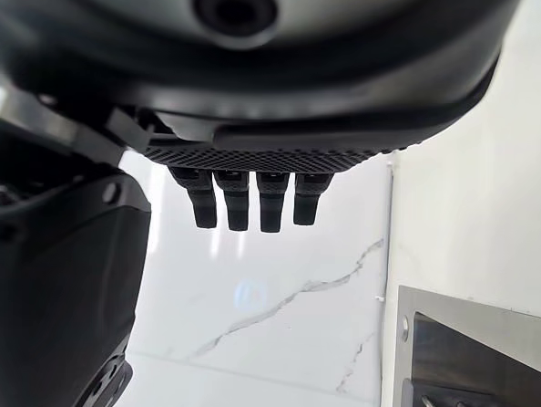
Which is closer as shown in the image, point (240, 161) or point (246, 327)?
point (240, 161)

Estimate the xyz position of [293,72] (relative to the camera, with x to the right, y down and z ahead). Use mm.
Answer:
(4, -24, 51)

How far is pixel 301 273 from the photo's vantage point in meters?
0.450

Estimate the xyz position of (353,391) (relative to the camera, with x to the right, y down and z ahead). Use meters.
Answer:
(0.130, 0.293, 0.420)

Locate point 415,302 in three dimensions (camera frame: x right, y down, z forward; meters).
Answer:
(0.136, 0.093, 0.259)

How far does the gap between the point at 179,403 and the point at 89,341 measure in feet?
1.680

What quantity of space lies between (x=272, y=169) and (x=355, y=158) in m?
0.026

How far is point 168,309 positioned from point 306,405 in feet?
0.907

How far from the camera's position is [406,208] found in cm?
38.7

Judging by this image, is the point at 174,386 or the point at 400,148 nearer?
the point at 400,148

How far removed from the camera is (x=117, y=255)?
0.065 metres

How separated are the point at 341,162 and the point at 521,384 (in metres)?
0.164

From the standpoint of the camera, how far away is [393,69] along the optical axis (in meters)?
0.051

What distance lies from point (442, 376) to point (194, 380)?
15.75 inches

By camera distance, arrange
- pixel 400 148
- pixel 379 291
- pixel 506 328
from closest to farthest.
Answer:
pixel 400 148 → pixel 506 328 → pixel 379 291

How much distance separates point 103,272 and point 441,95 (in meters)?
0.082

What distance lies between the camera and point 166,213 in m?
0.482

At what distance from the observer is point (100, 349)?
67 mm

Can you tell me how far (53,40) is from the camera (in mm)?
43

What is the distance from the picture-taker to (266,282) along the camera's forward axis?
1.491 ft

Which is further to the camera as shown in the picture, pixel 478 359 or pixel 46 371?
pixel 478 359

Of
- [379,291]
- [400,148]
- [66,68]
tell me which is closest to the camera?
[66,68]

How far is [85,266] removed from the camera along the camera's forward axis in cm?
5.7
